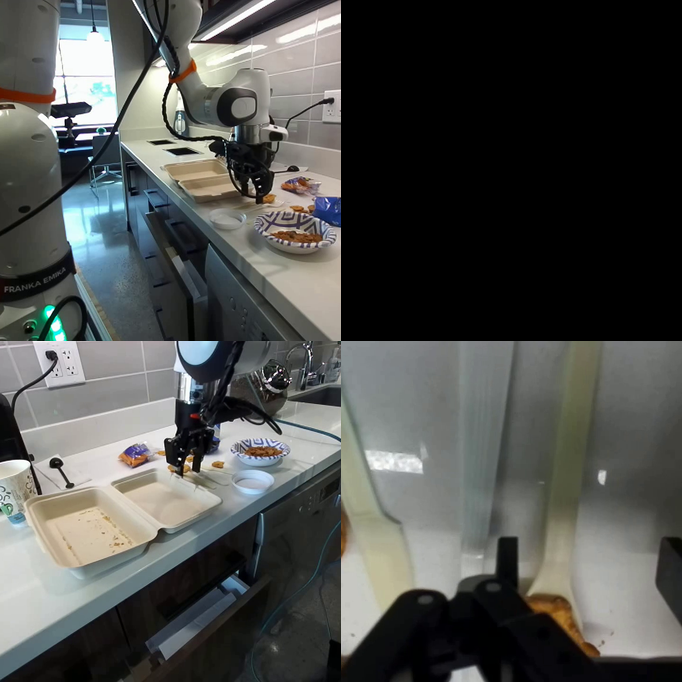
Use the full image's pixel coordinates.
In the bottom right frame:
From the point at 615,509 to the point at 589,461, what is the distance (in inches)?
0.93

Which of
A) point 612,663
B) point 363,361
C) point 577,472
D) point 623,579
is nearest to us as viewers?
point 612,663

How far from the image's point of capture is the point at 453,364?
142 millimetres

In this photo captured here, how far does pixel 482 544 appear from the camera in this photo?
17.2 centimetres

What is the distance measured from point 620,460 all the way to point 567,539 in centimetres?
3.7

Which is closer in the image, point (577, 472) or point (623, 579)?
point (577, 472)

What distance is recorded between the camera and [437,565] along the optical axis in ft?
0.574

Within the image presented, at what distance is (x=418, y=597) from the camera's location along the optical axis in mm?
113

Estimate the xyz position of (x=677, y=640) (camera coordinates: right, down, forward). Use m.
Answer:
(0.078, 0.061, 0.203)

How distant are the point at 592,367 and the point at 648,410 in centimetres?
2.6

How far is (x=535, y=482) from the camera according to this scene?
0.163 m

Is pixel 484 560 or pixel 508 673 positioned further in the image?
pixel 484 560

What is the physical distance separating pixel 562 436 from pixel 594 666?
0.303 feet

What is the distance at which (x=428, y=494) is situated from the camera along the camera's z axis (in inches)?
6.35

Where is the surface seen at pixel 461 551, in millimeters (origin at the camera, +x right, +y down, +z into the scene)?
(-20, 16, 173)

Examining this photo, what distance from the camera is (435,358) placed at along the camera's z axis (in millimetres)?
141

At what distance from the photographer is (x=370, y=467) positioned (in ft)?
0.510
